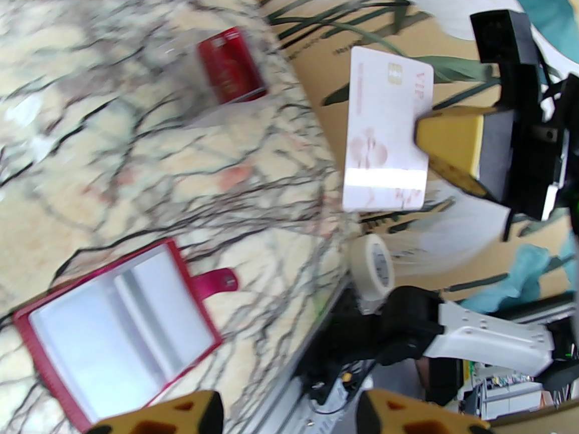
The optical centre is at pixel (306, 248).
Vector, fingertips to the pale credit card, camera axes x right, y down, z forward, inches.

(2.3, -4.9, 2.6)

